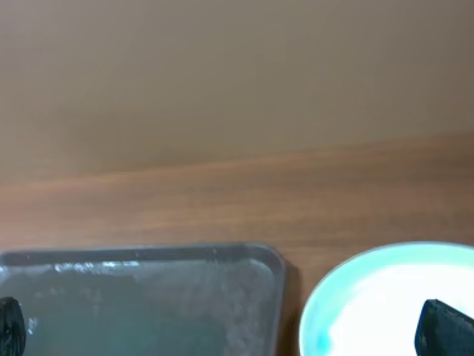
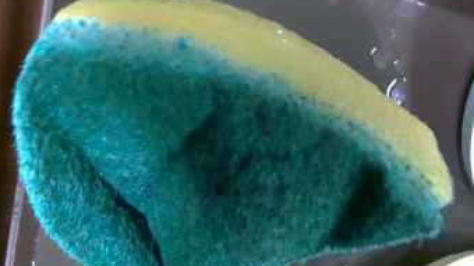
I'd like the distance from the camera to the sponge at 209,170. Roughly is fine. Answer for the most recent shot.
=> 7 cm.
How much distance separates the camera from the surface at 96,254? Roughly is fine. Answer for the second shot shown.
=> 7 cm.
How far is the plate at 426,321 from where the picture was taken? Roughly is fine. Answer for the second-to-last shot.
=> 9 cm.
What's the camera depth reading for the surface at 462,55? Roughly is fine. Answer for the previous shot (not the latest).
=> 52 cm.
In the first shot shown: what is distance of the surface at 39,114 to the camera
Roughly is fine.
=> 66 cm.
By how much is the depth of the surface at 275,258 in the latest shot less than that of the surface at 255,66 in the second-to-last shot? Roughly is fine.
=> 49 cm.
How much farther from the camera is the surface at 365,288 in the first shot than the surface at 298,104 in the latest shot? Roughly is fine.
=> 27 cm.
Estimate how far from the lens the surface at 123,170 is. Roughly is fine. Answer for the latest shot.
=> 7 cm.
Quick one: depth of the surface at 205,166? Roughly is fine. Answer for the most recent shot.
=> 7 cm.
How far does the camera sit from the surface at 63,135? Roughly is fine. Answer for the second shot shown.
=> 7 cm.
